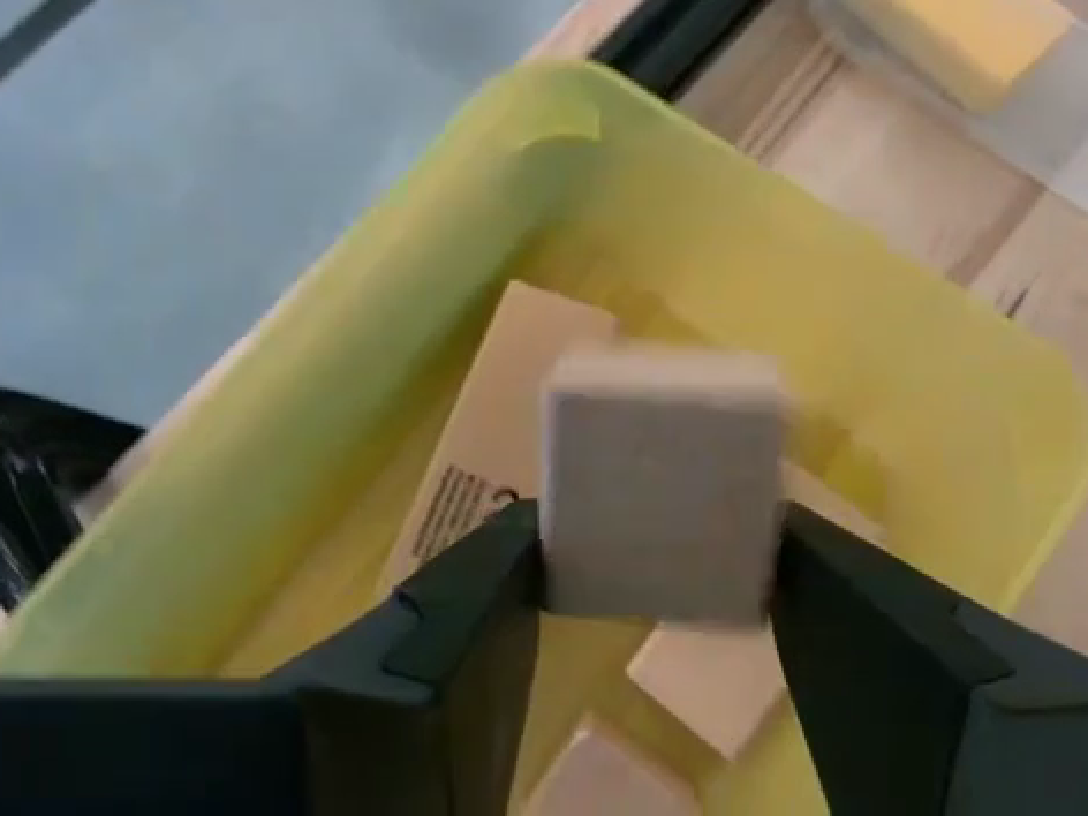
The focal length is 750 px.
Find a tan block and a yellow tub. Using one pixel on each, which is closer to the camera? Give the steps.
Tan block: pixel (660, 499), depth ≈ 9.0 cm
Yellow tub: pixel (904, 333), depth ≈ 14.1 cm
Depths: 9.0 < 14.1
Closer to the camera: tan block
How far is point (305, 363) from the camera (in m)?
0.150
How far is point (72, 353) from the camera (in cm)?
115.9
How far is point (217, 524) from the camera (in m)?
0.154
